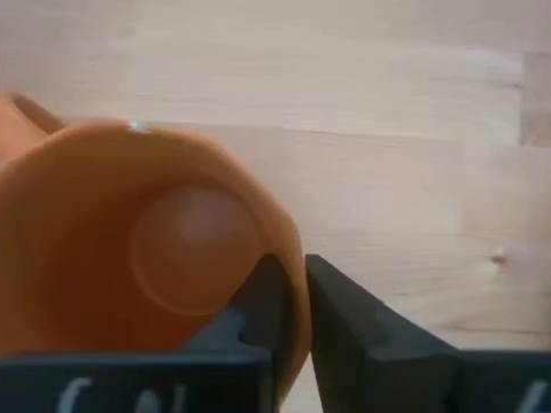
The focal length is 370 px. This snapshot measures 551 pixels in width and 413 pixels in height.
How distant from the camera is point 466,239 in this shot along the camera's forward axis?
7.42 inches

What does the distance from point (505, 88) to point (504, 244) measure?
0.256ft

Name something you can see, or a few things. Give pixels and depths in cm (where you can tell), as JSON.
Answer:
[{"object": "handle", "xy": [6, 121]}, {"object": "brownish-orange mug", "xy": [115, 252], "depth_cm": 14.8}]

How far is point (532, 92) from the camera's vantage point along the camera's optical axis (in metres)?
0.19

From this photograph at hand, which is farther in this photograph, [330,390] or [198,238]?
[198,238]

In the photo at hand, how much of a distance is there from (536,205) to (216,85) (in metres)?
0.17

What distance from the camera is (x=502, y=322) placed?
0.621ft

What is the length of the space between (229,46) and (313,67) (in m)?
0.04

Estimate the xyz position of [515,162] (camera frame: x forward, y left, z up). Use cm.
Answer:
(19.0, -12.0, 2.2)

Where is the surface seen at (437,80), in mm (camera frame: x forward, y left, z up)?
(188, -80, 62)

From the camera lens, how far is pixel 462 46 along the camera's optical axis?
18.9 cm

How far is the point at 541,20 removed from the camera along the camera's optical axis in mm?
192

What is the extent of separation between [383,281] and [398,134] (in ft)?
0.24

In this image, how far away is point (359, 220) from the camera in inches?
7.30

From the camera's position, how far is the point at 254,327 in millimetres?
62

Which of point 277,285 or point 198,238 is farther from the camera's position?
point 198,238

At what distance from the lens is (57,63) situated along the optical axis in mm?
178

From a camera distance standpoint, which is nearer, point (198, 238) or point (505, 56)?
point (198, 238)
